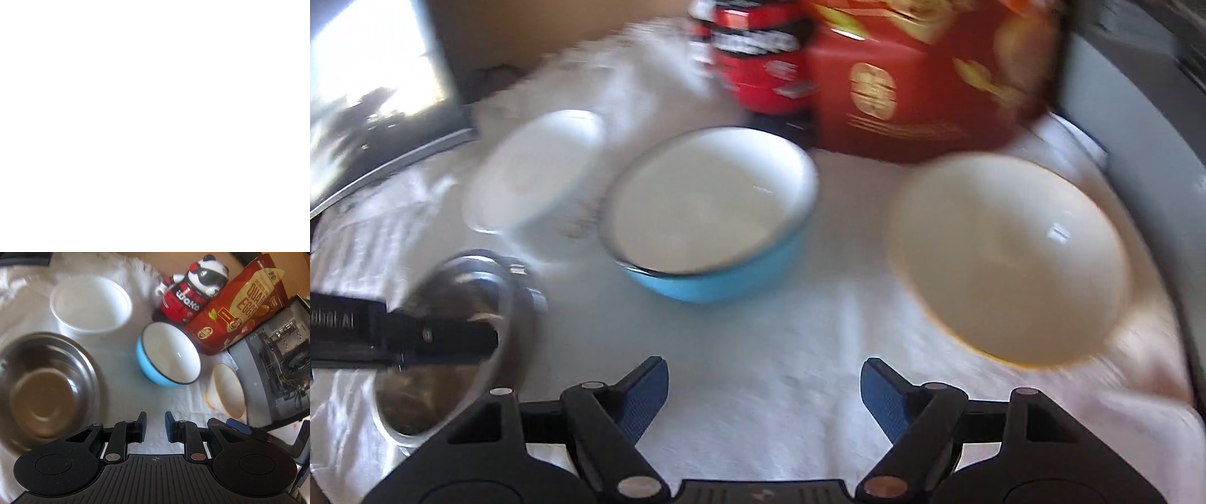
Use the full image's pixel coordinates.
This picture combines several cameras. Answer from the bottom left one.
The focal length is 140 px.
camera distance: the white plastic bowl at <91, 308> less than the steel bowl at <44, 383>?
No
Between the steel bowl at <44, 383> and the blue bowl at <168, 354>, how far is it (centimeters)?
26.4 cm
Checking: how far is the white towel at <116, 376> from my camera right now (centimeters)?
26.1 cm
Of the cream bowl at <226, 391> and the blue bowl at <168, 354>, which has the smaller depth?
The blue bowl
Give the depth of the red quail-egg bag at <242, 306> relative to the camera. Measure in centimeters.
26.9 cm
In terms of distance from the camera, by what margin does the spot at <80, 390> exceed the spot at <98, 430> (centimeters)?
11.1 cm
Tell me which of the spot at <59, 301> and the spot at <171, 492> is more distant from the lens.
The spot at <59, 301>
